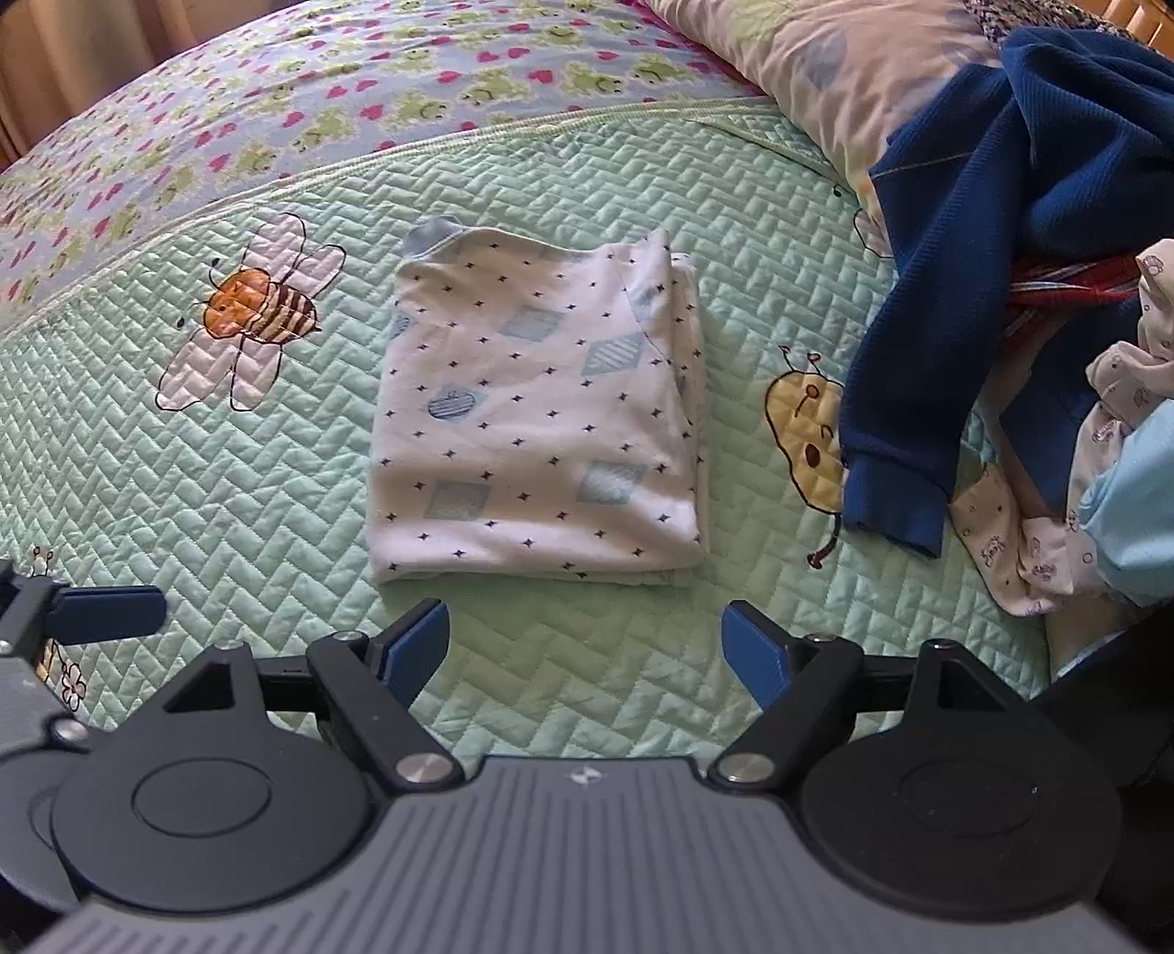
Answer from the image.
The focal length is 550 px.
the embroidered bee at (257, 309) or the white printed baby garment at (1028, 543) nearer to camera the white printed baby garment
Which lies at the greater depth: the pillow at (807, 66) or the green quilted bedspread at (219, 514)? the pillow
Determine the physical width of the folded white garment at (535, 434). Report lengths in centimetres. 17.5 centimetres
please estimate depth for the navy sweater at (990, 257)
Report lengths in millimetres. 231 millimetres
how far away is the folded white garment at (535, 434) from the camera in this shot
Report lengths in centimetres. 27.6 centimetres
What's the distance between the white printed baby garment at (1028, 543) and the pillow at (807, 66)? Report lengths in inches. 16.2 inches
